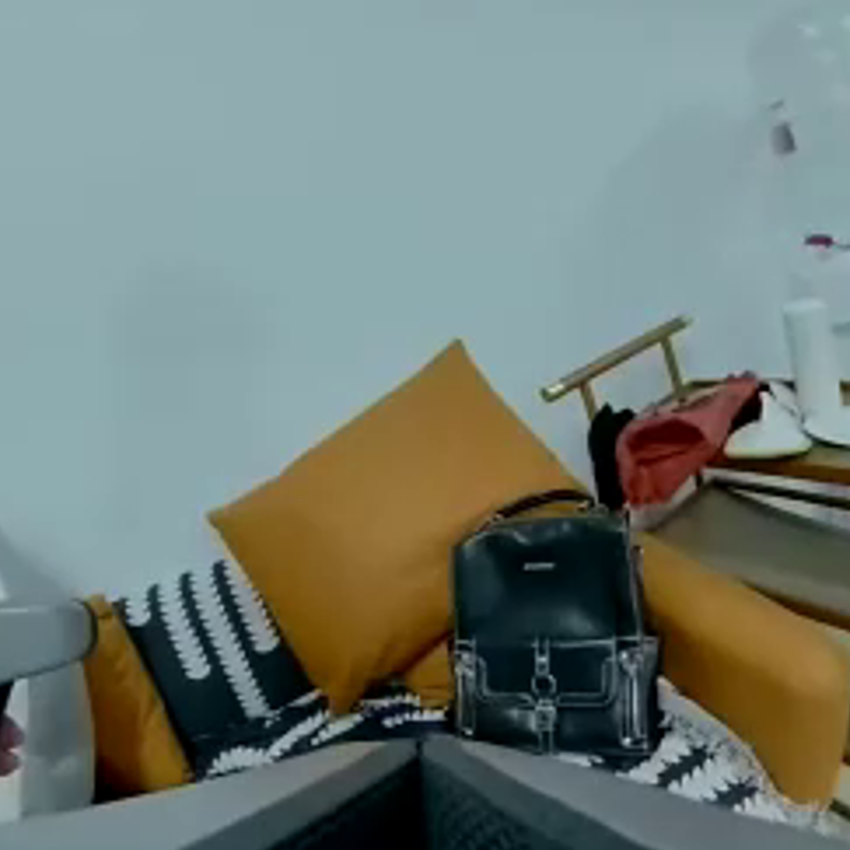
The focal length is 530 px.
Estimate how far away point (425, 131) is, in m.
0.833
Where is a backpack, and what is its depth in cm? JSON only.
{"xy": [557, 620], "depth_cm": 63.0}
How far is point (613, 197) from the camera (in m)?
0.931
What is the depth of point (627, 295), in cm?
97.5
